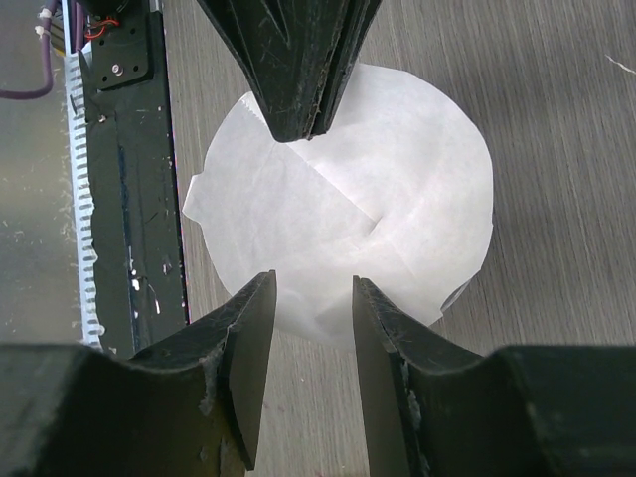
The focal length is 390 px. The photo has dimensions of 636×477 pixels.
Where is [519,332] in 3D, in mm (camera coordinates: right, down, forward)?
(146, 69, 283)

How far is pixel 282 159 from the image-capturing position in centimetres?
15.9

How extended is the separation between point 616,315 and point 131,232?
41.7 centimetres

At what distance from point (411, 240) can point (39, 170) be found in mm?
460

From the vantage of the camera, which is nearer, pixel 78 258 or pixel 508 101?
pixel 508 101

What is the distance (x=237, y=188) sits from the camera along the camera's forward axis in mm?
159

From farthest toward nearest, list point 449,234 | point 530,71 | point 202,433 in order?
point 530,71
point 449,234
point 202,433

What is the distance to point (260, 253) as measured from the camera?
0.539 ft

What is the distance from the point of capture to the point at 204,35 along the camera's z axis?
1.231 feet

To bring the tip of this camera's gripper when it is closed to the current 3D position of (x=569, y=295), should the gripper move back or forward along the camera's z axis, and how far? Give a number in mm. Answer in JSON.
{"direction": "forward", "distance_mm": 124}

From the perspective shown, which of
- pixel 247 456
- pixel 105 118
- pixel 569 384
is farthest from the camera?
pixel 105 118

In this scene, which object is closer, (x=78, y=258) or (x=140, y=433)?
(x=140, y=433)

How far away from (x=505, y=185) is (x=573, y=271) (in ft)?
0.25

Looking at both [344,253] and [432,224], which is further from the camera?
[344,253]

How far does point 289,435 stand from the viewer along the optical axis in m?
0.33

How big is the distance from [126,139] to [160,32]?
0.373 feet

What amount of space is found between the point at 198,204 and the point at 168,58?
0.31m

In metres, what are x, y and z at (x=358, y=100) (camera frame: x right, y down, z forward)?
(0.014, -0.049, 0.139)

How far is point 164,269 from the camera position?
0.38 m

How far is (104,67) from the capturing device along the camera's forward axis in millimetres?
401

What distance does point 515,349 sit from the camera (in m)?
0.04

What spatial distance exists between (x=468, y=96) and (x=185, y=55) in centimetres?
27.0

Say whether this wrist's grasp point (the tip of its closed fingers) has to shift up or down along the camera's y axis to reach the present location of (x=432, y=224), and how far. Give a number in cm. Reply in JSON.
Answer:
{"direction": "up", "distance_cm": 2.3}

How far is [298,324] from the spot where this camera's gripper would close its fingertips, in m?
0.02

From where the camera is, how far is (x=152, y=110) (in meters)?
0.39

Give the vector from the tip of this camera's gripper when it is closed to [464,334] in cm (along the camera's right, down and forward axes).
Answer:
(11.3, 5.5, 14.4)

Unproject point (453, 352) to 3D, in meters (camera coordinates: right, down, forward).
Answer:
(0.027, 0.023, 0.077)
